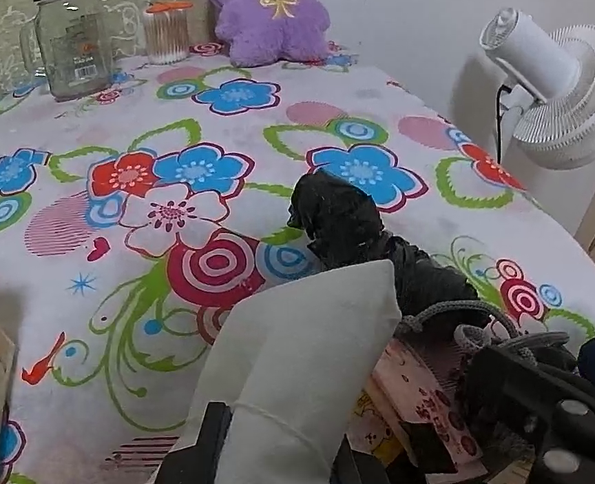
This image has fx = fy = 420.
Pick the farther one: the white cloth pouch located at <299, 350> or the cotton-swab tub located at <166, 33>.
cotton-swab tub
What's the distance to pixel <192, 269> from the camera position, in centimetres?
21.2
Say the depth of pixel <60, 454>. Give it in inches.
5.3
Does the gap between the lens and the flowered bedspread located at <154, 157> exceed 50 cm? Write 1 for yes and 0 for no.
0
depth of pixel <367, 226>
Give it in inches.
7.2
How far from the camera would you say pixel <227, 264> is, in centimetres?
21.6
